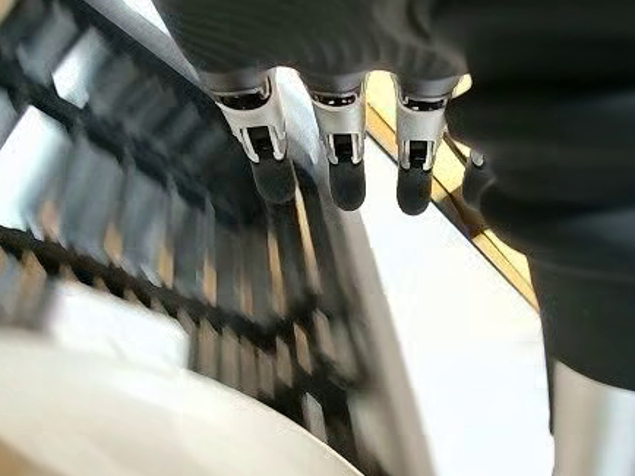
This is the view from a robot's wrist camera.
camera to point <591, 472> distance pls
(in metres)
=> The camera is 0.062 m from point <591, 472>.
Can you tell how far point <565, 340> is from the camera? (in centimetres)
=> Maybe 5.9 cm.
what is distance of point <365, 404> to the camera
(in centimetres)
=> Estimated at 26.7 cm.
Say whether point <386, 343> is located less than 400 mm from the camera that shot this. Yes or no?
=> yes
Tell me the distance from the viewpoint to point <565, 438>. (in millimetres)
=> Estimated at 64 mm.
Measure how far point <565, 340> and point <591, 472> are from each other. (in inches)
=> approx 0.9 in
